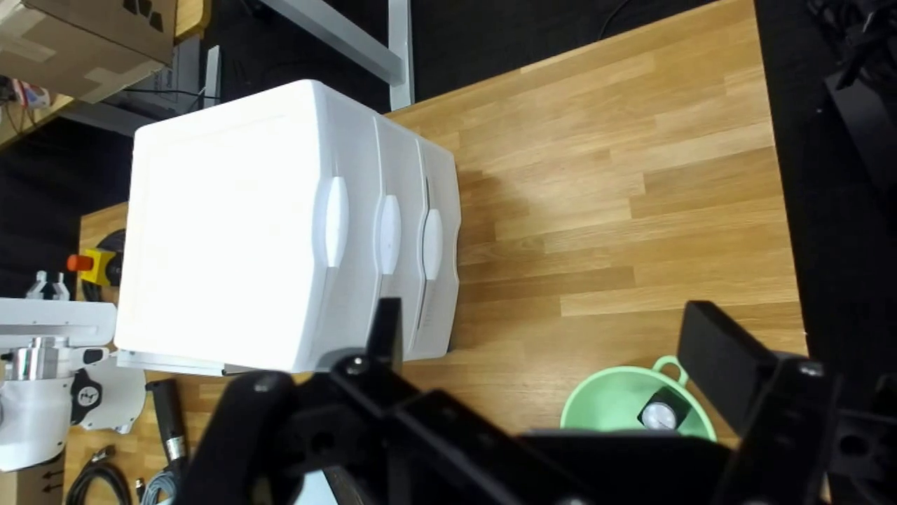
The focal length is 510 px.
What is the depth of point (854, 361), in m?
1.062
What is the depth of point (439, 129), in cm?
75.6
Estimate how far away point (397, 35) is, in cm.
174.5
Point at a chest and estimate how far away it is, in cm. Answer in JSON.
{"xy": [224, 224], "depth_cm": 54.7}
